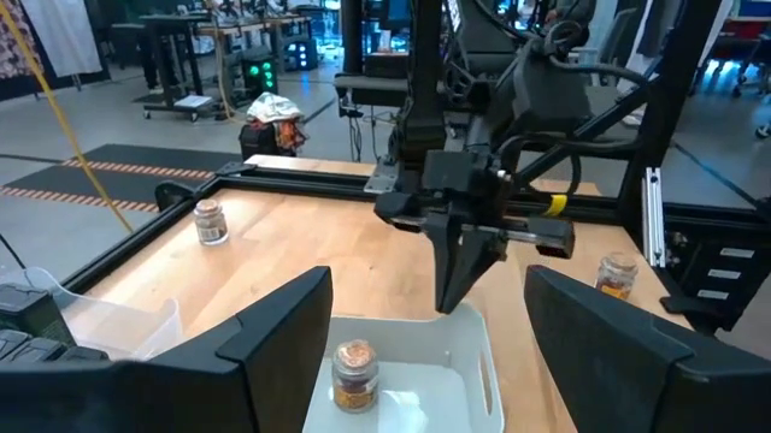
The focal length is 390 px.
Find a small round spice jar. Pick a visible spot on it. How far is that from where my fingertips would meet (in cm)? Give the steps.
Where the fingertips would meet: at (425, 288), depth ≈ 11.0 cm
Small round spice jar: at (354, 362), depth ≈ 32.4 cm
Forward = object depth - fingertip depth = 32.4 - 11.0 = 21.4 cm
Right of the fingertips ≈ -3.8 cm
Down from the fingertips ≈ 9.9 cm
Distance = sqrt(forward^2 + right^2 + down^2) = sqrt(21.4^2 + (-3.8)^2 + 9.9^2) = 23.9 cm
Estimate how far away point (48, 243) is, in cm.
206.5
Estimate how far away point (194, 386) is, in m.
0.047
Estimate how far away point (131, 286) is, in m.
0.487
